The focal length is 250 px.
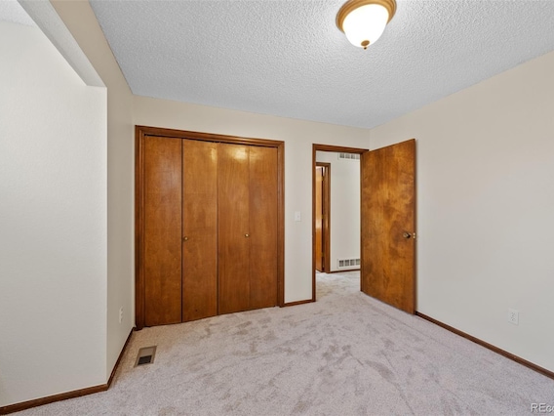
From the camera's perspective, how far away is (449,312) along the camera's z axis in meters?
2.52

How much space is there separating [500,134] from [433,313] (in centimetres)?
188

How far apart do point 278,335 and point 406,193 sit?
2.10 m

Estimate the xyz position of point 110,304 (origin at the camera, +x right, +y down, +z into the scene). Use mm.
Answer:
(-1184, 686, 1821)

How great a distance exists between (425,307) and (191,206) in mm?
2827

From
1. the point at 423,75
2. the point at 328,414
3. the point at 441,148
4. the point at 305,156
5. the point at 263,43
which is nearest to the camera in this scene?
the point at 328,414

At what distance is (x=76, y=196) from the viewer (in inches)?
64.6

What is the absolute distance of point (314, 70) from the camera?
2093mm

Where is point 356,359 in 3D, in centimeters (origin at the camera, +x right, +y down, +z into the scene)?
(64, 120, 198)

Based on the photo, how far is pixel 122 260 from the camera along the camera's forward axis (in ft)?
7.25

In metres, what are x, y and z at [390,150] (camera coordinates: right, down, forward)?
(1.44, -0.72, 3.14)

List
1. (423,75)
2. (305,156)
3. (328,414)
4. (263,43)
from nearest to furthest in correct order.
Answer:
(328,414)
(263,43)
(423,75)
(305,156)

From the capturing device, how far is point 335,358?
201 cm

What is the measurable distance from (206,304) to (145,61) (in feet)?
7.84

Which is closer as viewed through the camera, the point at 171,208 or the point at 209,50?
the point at 209,50

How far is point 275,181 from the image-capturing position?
3144 millimetres

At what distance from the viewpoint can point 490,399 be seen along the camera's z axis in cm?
156

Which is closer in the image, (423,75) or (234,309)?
(423,75)

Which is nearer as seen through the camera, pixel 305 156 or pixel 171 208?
pixel 171 208

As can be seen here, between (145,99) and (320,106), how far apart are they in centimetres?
186

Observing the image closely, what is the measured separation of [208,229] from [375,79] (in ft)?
7.38

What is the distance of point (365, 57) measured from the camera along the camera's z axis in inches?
74.3

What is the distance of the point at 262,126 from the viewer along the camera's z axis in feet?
10.1
